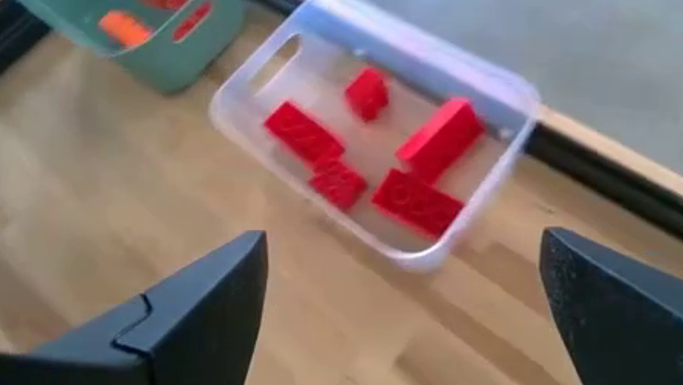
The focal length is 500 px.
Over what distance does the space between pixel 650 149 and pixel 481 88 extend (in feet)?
3.364

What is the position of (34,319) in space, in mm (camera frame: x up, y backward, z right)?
(-100, -407, -243)

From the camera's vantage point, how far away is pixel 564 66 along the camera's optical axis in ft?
4.308

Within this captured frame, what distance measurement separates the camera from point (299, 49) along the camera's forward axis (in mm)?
459

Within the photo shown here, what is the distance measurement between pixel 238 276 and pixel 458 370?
0.272m

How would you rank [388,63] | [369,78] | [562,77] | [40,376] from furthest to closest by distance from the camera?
[562,77] > [388,63] > [369,78] > [40,376]

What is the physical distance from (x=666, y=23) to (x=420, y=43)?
126.4 cm

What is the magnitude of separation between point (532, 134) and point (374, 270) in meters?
0.156

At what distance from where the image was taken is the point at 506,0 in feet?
4.738

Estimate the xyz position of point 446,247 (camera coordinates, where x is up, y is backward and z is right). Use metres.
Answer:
(-0.039, -0.353, 0.075)

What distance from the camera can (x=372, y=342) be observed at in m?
0.343

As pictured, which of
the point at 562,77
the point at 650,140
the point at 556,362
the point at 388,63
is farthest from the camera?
the point at 562,77

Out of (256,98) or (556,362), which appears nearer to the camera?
(556,362)

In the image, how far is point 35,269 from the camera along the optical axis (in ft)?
1.399

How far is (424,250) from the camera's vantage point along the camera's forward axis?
35.5 cm

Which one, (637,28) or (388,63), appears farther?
(637,28)

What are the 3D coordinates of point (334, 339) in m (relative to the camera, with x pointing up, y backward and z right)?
(-0.101, -0.350, -0.004)

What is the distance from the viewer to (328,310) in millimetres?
358

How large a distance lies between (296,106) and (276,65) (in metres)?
0.075

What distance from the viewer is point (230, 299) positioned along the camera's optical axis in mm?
86

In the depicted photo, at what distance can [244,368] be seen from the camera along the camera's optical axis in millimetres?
95

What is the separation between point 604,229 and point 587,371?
286mm

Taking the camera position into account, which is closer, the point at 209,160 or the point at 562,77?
the point at 209,160
